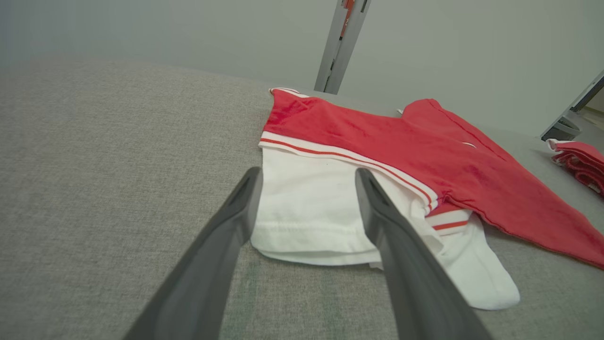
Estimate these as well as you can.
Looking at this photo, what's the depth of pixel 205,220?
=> about 6.2 inches
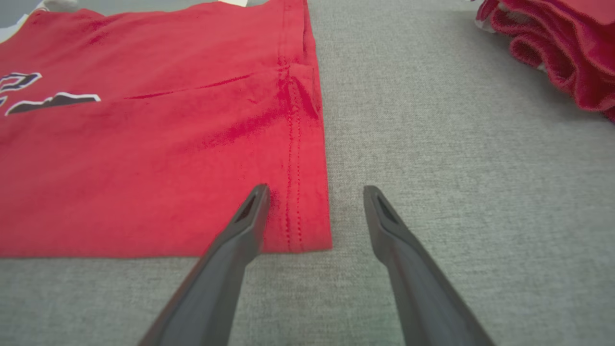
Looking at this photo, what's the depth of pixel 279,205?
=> about 4.4 inches
